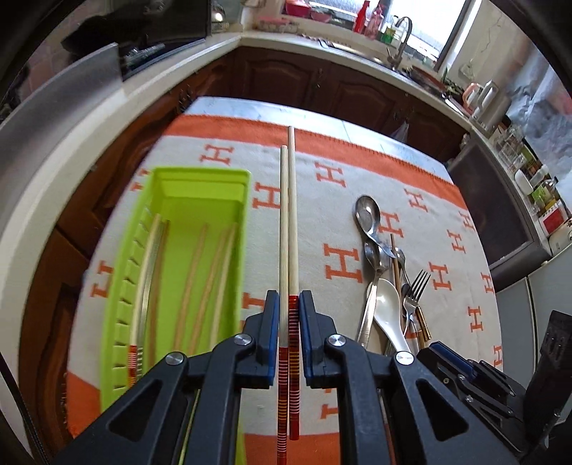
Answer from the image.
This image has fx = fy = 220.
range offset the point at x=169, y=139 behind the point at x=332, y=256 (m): 0.05
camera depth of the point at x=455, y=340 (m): 0.23
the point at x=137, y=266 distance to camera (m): 0.19
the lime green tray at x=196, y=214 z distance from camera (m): 0.24
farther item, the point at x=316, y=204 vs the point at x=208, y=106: point at x=208, y=106
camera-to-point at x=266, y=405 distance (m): 0.16
